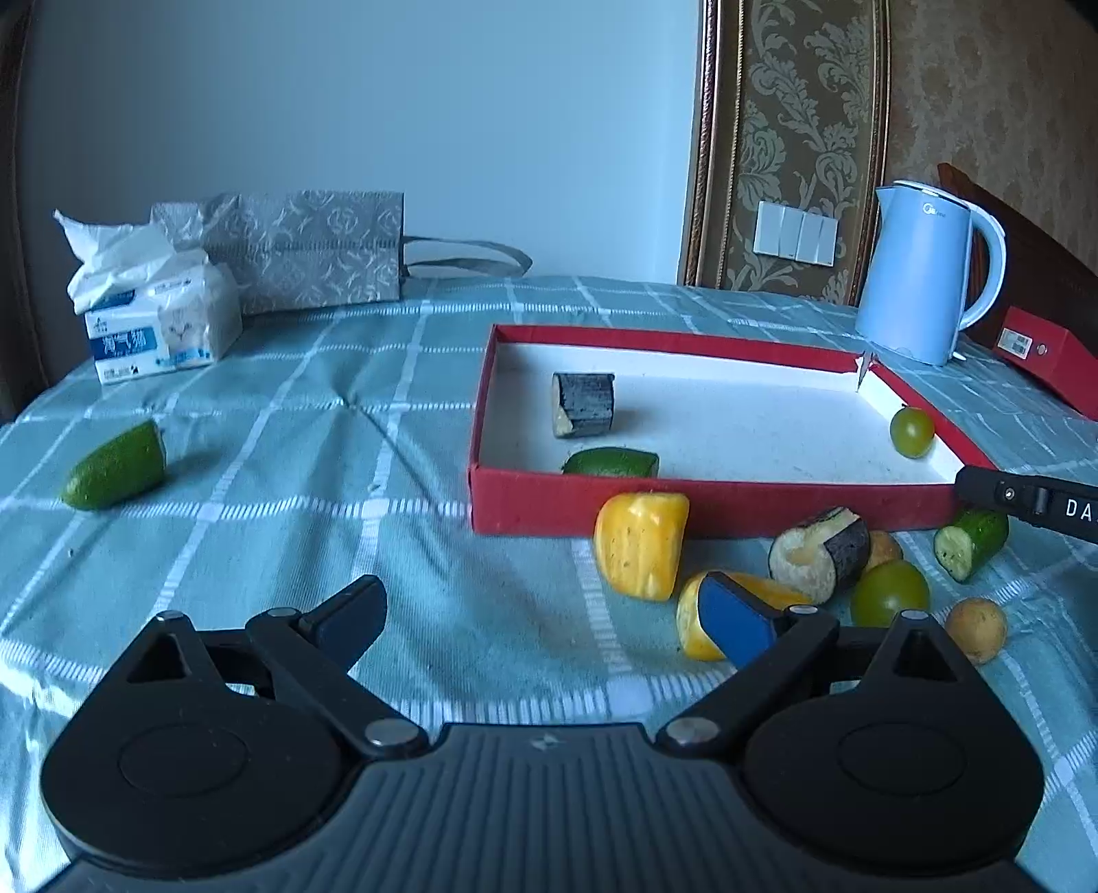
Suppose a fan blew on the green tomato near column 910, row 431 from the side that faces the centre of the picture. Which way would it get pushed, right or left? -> right
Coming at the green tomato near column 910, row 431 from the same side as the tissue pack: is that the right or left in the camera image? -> left
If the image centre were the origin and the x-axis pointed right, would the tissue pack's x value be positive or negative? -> negative
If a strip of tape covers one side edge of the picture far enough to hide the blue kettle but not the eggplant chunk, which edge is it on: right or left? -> right
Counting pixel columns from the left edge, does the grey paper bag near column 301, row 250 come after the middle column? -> no
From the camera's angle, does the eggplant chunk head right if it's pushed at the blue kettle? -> yes
